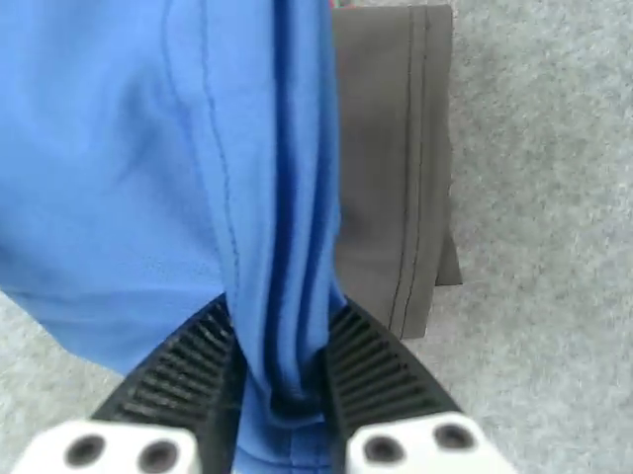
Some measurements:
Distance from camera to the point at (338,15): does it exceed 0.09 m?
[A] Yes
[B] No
A

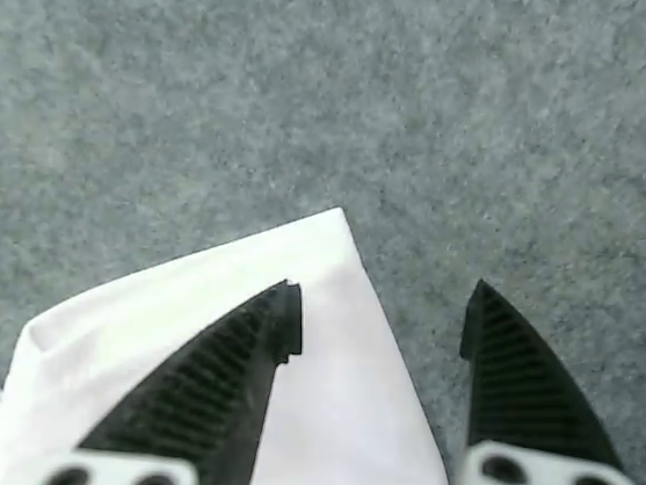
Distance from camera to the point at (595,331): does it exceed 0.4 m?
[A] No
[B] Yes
A

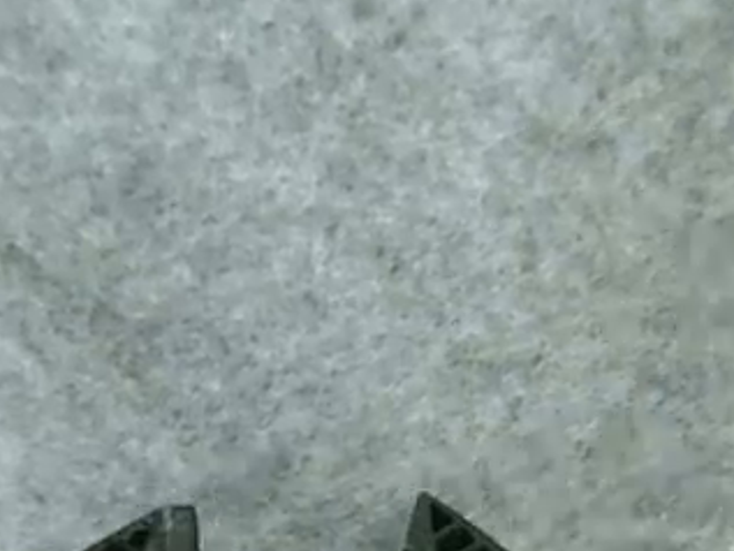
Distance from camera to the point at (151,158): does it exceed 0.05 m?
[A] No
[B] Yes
B

